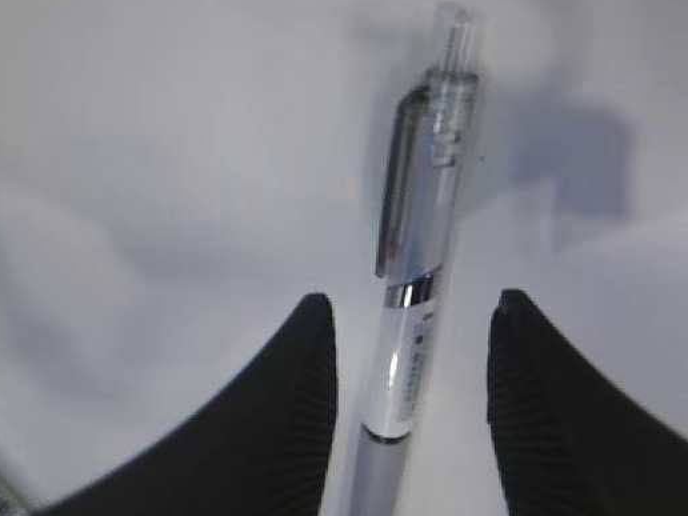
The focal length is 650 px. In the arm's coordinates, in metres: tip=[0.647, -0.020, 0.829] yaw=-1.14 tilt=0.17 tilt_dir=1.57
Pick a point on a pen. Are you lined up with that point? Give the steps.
Pen: pixel (420, 279)
Going straight down, the gripper lands at: (421, 256)
Error right in the picture ≈ 0.001 m
Error up in the picture ≈ -0.006 m
Picture right, in the arm's axes = (cos(yaw), sin(yaw)) = (cos(-1.14), sin(-1.14)) = (0.418, -0.909)
Picture up, in the arm's axes = (-sin(yaw), cos(yaw)) = (0.909, 0.418)
Move = error right × picture right + error up × picture up = 0.001 × (0.418, -0.909) + (-0.006) × (0.909, 0.418) = (-0.005, -0.003) m
New position = tip + move = (0.647, -0.020) + (-0.005, -0.003) = (0.642, -0.023) m
Length of the move = √((-0.005)² + (-0.003)²) = 0.006 m
Lined up (within 0.02 m)? 0.006 < 0.02, so yes
